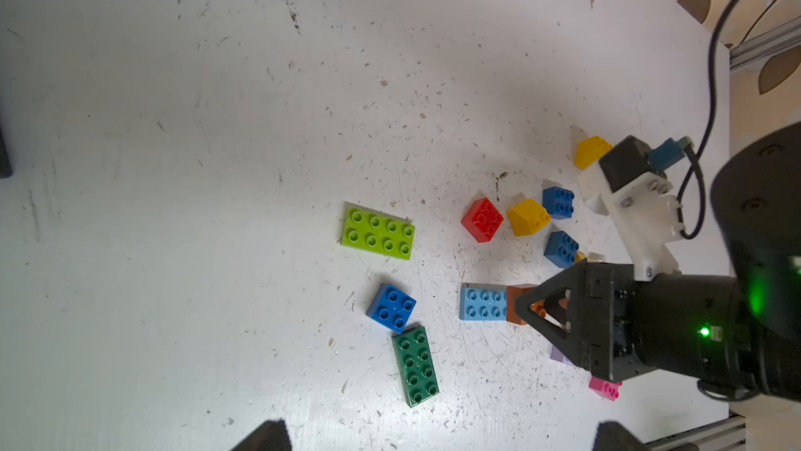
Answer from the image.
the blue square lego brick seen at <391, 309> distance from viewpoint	27.8 cm
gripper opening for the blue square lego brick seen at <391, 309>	3.5 cm
